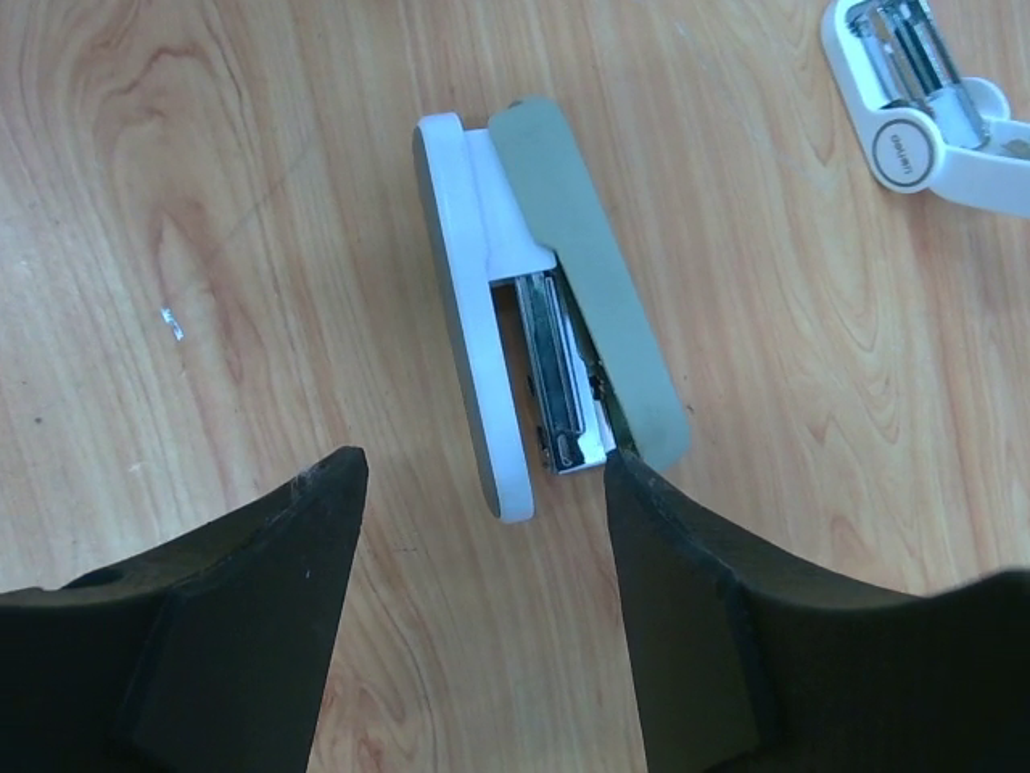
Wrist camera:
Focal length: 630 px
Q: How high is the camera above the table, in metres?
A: Approx. 0.180 m
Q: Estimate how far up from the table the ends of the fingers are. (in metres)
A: Approx. 0.033 m
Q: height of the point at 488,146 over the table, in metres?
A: Approx. 0.027 m
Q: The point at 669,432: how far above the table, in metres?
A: Approx. 0.027 m
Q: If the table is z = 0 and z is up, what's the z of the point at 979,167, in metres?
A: Approx. 0.034 m
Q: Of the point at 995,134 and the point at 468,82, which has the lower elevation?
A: The point at 468,82
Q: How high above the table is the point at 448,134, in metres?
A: Approx. 0.028 m
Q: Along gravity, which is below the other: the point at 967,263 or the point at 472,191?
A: The point at 967,263
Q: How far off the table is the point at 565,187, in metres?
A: Approx. 0.028 m
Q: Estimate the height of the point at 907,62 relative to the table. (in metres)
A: Approx. 0.015 m
